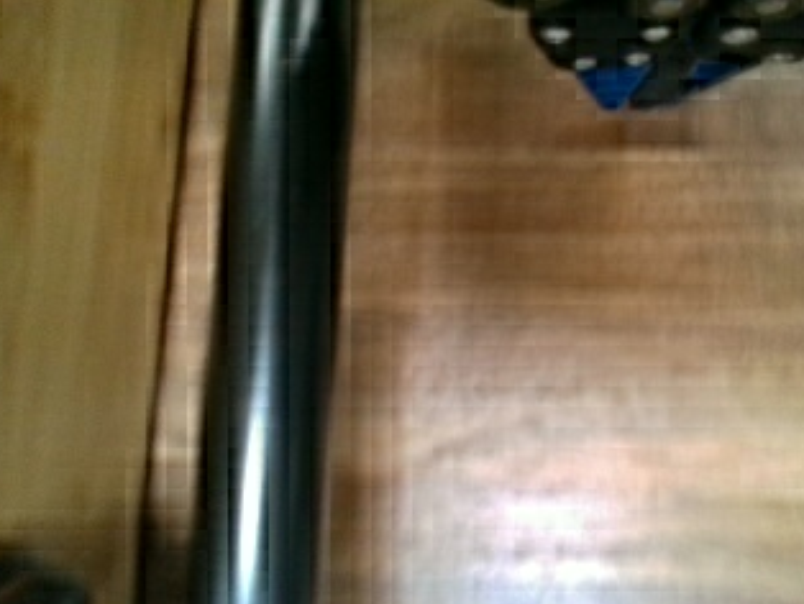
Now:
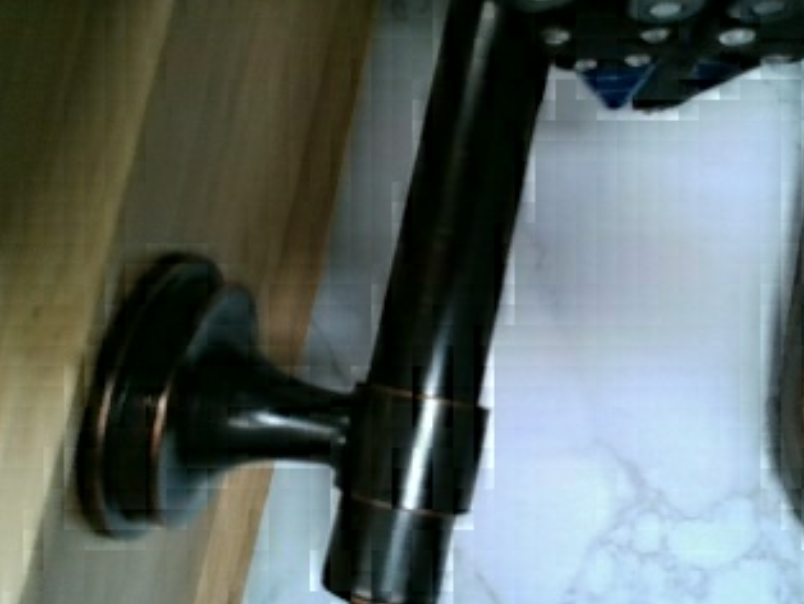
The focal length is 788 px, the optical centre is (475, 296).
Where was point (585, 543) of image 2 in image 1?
out of view
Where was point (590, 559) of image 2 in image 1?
out of view
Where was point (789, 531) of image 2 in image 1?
out of view
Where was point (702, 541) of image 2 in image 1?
out of view
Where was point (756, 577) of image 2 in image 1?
out of view
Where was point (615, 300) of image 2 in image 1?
out of view
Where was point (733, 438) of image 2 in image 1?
out of view
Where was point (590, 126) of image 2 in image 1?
out of view
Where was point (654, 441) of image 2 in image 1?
out of view
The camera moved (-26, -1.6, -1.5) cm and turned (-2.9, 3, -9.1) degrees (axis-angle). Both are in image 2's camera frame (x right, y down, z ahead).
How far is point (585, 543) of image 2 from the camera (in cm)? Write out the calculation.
In image 1: out of view, so can't triangulate
Estimated depth: about 21.5 cm
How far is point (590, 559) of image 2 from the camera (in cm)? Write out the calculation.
In image 1: out of view, so can't triangulate
Estimated depth: about 21.5 cm
